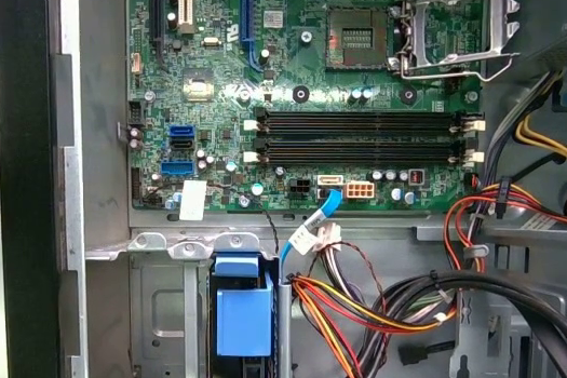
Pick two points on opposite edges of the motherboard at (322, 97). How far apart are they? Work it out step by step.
Actual size ≈ 24.2 cm
Edges: (129, 97), (480, 97)
Size in the image = 480 - 129 = 351 px
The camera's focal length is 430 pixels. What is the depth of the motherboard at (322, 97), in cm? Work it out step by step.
Distance = focal length × actual size / size in the image = 430 × 24.2 / 351 = 29.6 cm
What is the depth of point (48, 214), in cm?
14.7
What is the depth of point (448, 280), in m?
0.26
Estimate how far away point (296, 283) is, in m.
0.27
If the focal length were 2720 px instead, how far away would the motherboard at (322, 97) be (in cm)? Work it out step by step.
Distance = focal length × actual size / size in the image = 2720 × 24.2 / 351 = 187.5 cm
